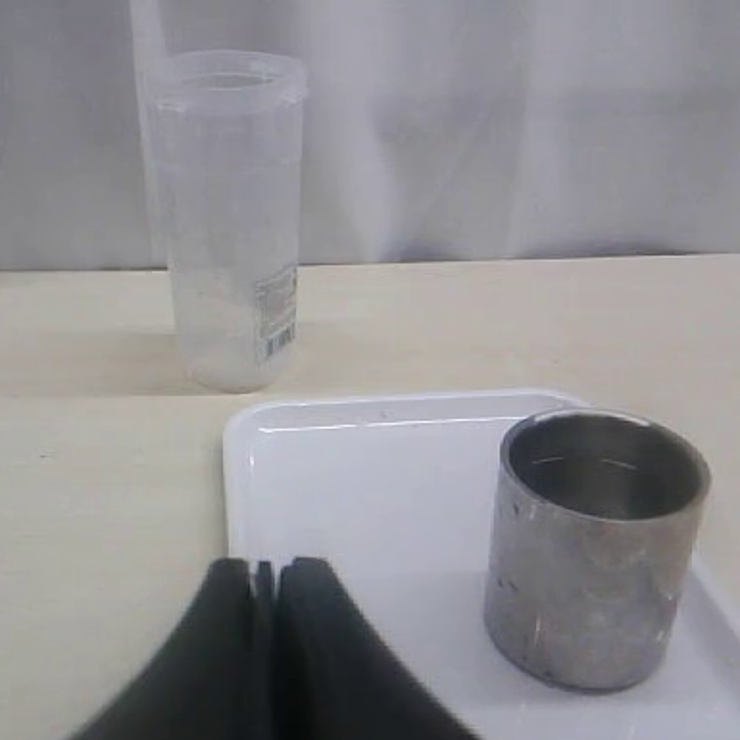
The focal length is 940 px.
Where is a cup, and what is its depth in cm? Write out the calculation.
Location: (600, 498)
Opposite edges: (551, 681), (618, 414)
Span in the image = √((618 − 551)² + (681 − 414)²) = 275 px
True span ≈ 10.2 cm
Distance = focal length × true span ÷ span in the image = 940 × 10.2 ÷ 275 = 34.9 cm
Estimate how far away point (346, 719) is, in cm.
7.8
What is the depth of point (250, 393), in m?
0.53
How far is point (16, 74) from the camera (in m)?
0.60
